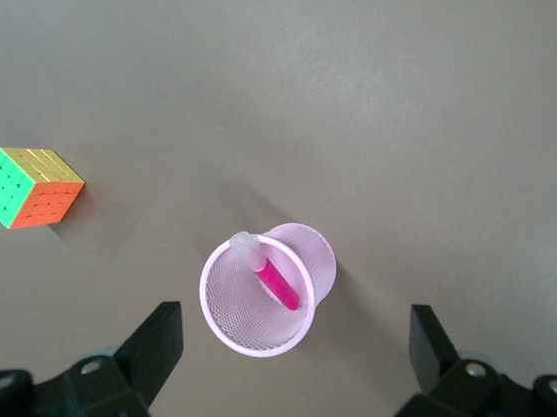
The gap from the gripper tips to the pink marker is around 114 mm.
